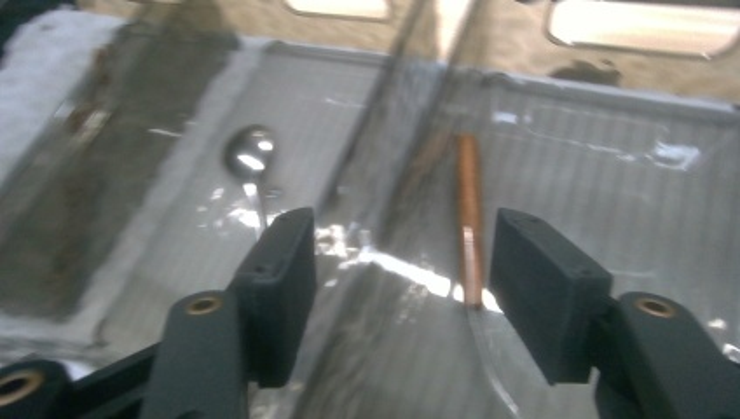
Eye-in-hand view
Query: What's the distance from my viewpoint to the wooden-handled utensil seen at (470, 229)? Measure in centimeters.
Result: 20.4
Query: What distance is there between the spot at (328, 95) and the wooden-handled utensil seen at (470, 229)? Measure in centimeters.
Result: 14.7
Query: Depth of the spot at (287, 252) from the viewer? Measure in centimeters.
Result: 7.7
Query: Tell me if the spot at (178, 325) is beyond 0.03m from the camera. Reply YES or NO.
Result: YES
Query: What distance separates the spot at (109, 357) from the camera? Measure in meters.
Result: 0.232
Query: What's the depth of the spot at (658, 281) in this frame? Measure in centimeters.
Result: 18.3
